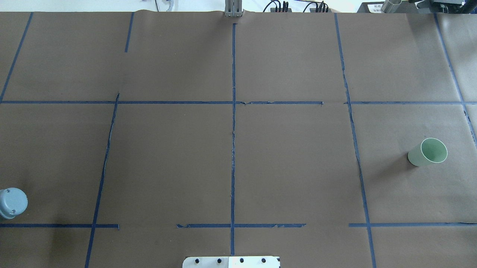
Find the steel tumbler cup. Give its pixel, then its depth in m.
(387, 7), 1.080 m
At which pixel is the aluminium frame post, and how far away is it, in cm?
(233, 8), 99.2 cm
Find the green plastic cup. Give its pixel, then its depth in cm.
(431, 150), 80.2 cm
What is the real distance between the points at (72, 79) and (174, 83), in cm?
36.6
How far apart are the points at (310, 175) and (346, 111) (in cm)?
26.4
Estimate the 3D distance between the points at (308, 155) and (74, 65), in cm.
88.8
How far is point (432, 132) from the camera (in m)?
0.860
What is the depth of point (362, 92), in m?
0.913
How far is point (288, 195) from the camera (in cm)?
78.9
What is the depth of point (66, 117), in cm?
86.7
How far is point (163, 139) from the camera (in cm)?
84.8
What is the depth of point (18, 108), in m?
0.885
